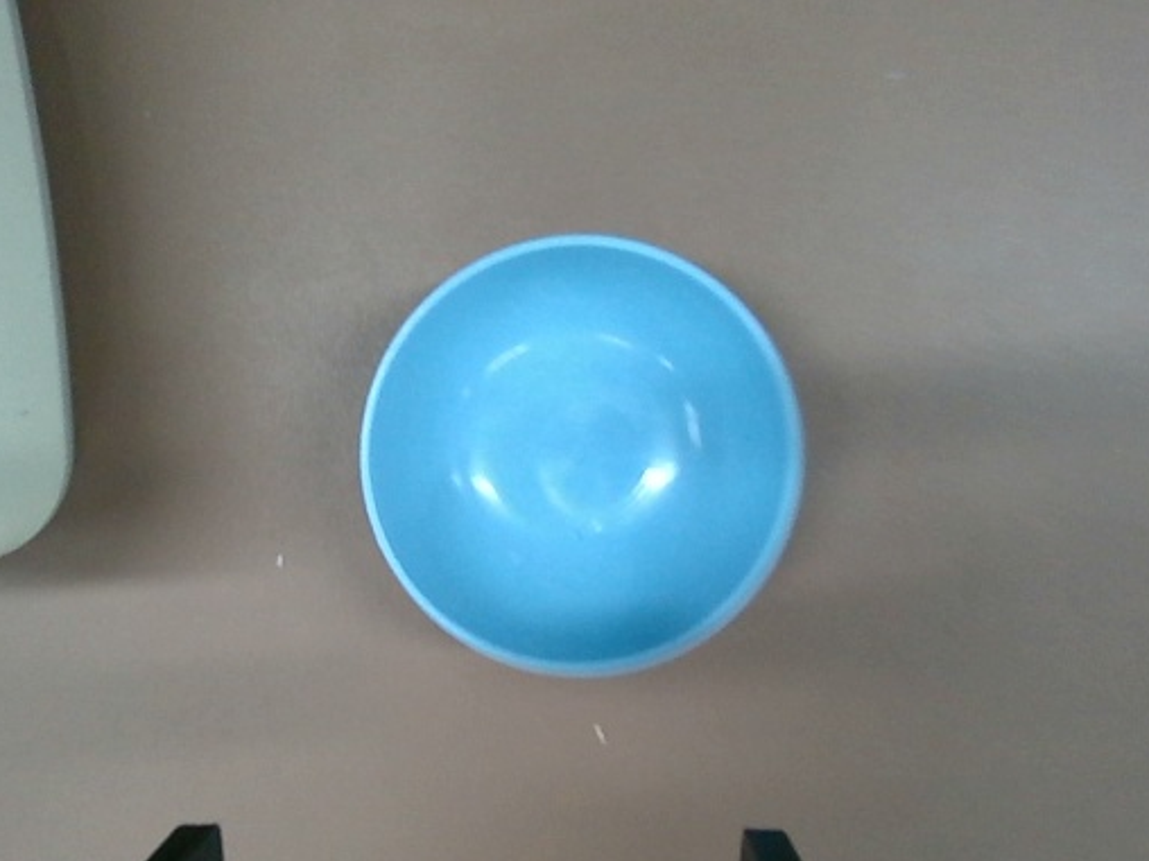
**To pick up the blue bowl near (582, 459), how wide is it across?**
136mm

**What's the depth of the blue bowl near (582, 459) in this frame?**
295mm

